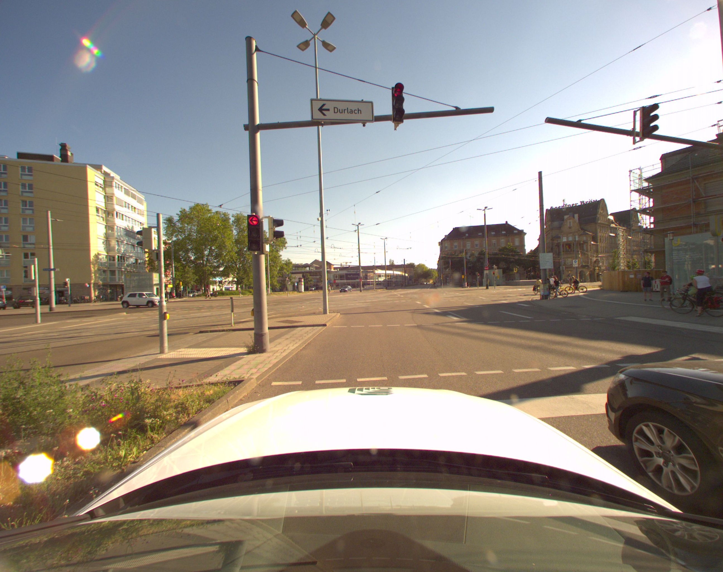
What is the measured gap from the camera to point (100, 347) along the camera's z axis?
7.88 meters

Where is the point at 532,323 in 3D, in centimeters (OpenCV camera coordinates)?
(640, 149, 1044)

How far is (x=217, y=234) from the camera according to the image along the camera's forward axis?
176 ft

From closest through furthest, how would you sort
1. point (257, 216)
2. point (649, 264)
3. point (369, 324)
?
point (257, 216) < point (369, 324) < point (649, 264)

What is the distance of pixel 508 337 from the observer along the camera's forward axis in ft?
25.4

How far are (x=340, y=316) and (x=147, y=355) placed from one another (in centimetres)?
789

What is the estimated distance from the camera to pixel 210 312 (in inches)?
719

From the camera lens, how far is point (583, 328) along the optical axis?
920cm

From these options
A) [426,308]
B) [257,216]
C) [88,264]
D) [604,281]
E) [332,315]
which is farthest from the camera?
[88,264]

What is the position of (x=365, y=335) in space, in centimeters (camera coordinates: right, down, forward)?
(-4, 156, 833)

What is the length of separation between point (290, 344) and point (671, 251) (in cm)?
2762

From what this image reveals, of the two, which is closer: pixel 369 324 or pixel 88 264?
pixel 369 324

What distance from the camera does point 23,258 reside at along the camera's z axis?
42.7m

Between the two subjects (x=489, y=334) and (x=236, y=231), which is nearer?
(x=489, y=334)

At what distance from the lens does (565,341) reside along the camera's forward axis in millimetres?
7169

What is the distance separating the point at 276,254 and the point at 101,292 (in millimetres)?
33879

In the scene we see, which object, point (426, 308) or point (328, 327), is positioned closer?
point (328, 327)

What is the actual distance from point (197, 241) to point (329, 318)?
56243 mm

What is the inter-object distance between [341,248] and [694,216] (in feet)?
105

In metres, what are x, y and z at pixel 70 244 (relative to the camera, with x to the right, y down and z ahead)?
(-48.65, -6.40, 44.41)

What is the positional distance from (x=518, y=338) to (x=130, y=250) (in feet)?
233

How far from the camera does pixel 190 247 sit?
56.4m

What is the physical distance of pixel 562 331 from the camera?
28.1 feet
